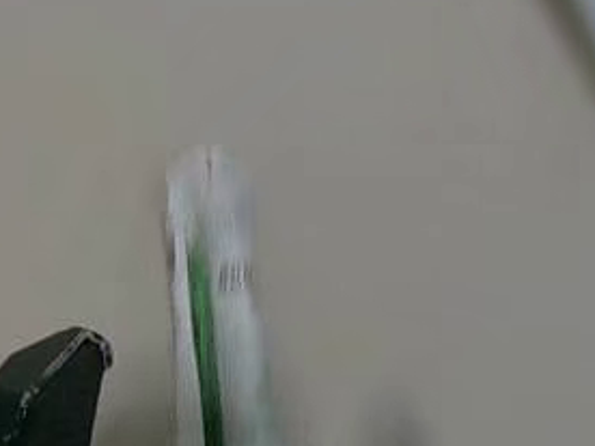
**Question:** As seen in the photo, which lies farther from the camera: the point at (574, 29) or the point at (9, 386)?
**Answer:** point at (574, 29)

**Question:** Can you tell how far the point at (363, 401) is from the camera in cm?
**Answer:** 24.2

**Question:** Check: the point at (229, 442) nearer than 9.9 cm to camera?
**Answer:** no

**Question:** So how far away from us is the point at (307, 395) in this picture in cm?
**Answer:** 24.2

